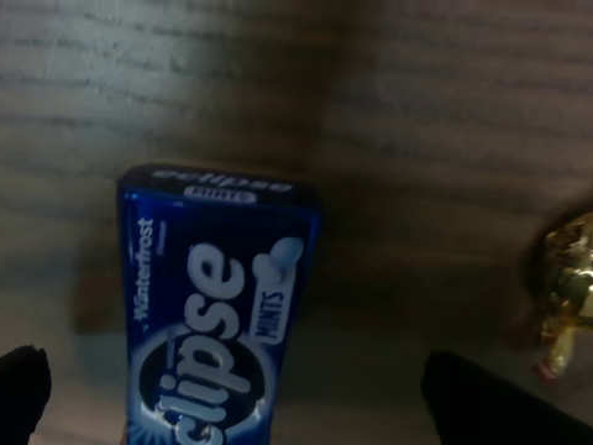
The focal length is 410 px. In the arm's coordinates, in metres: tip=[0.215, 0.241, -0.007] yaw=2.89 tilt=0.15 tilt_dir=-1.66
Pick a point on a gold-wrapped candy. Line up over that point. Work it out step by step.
Gold-wrapped candy: pixel (588, 265)
Where the gripper would land: (241, 350)
Gap right in the image: about 0.075 m
Gap up in the image: about 0.026 m
Image right, in the arm's axes = (cos(yaw), sin(yaw)) = (cos(2.89), sin(2.89)) = (-0.969, 0.249)
Image up, in the arm's axes = (-sin(yaw), cos(yaw)) = (-0.249, -0.969)
Move = gap right * image right + gap up * image up = 0.075 * (-0.969, 0.249) + 0.026 * (-0.249, -0.969) = (-0.079, -0.007) m
New position = tip + move = (0.215, 0.241) + (-0.079, -0.007) = (0.136, 0.234) m
Distance to move = sqrt((-0.079)^2 + (-0.007)^2) = 0.079 m
Lined up before moving (within 0.02 m)? 0.079 >= 0.02, so no
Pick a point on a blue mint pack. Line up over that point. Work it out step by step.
Blue mint pack: pixel (215, 310)
Where the gripper would land: (241, 350)
Gap right in the image: about -0.005 m
Gap up in the image: about 0.020 m
Image right, in the arm's axes = (cos(yaw), sin(yaw)) = (cos(2.89), sin(2.89)) = (-0.969, 0.249)
Image up, in the arm's axes = (-sin(yaw), cos(yaw)) = (-0.249, -0.969)
Move = gap right * image right + gap up * image up = -0.005 * (-0.969, 0.249) + 0.020 * (-0.249, -0.969) = (0.000, -0.021) m
New position = tip + move = (0.215, 0.241) + (0.000, -0.021) = (0.215, 0.220) m
Distance to move = sqrt(0.000^2 + (-0.021)^2) = 0.021 m
Lined up before moving (within 0.02 m)? 0.021 >= 0.02, so no
